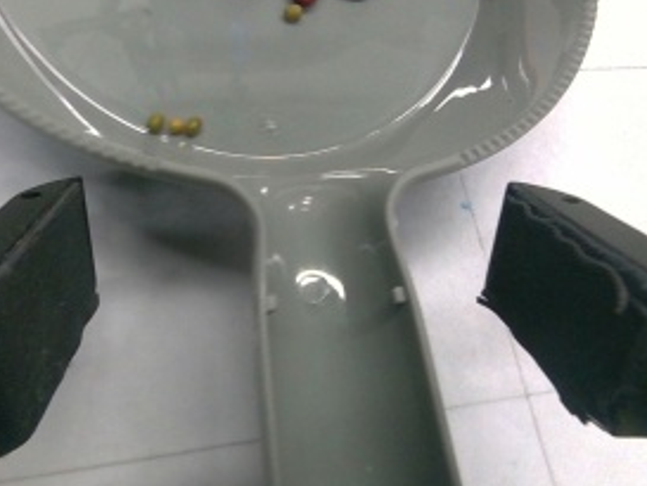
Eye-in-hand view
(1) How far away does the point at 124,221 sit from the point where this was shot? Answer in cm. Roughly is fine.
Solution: It's 12 cm away.
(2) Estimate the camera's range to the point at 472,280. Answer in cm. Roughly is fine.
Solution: Roughly 13 cm from the viewpoint.
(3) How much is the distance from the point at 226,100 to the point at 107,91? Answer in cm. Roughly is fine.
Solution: I get 3 cm.
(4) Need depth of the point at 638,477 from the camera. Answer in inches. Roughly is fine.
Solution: About 5 in.
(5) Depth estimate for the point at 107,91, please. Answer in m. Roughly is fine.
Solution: It's 0.12 m away.
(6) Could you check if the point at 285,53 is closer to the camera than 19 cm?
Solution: Yes
